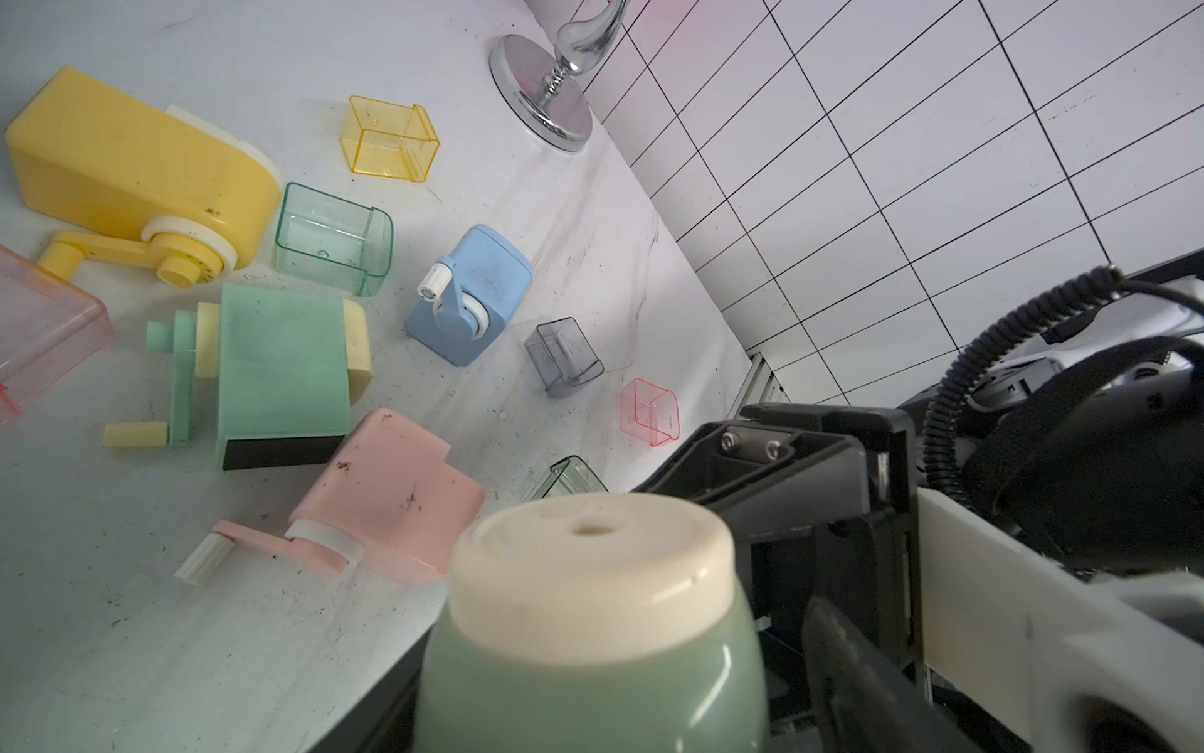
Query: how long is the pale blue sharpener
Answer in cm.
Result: 9.3
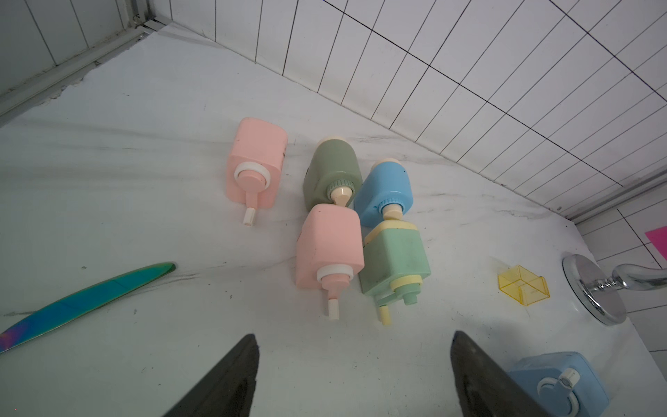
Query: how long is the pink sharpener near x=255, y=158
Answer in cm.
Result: 10.9
